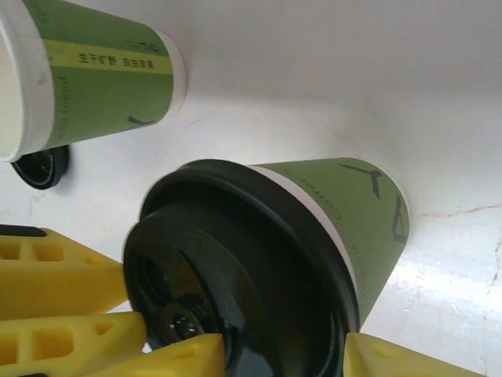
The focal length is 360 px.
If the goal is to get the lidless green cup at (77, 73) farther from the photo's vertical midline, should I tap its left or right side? right
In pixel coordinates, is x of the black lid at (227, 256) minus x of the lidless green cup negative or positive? positive
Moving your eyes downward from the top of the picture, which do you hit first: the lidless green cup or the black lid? the lidless green cup
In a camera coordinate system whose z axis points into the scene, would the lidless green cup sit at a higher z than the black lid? yes
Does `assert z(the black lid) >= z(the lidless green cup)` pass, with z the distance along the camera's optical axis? no
